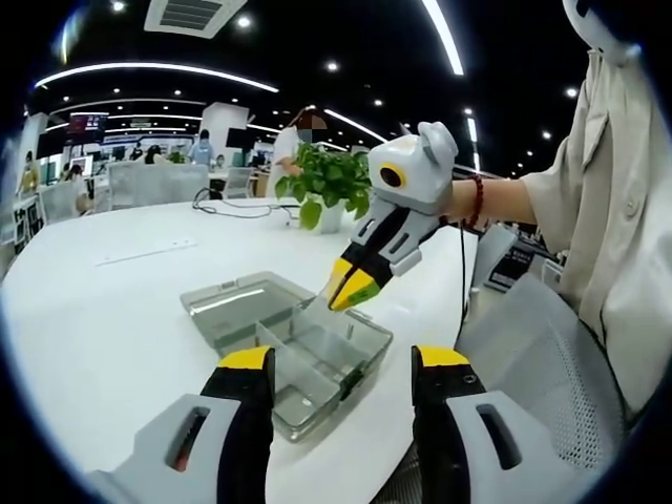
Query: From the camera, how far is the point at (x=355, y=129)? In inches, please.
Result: 202.0 in
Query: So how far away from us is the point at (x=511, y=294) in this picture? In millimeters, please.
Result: 262 mm
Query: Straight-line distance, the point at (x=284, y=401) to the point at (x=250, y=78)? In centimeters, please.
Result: 486.8 cm
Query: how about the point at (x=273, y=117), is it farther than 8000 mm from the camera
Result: Nope
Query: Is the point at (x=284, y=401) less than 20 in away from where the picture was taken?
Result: Yep
